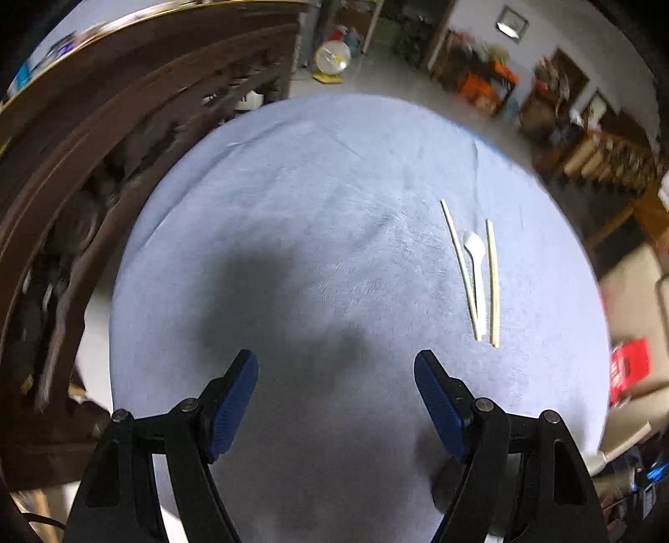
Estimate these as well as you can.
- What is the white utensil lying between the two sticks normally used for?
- It is normally used for scooping up food to eat or for stirring.
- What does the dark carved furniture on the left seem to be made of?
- Dark polished wood
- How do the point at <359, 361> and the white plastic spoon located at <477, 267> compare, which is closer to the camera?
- The point at <359, 361>
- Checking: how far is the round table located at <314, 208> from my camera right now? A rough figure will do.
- About 26 centimetres
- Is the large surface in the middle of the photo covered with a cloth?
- Yes, a plain bluish-grey cloth covers it.
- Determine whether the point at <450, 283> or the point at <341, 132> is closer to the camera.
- The point at <450, 283>
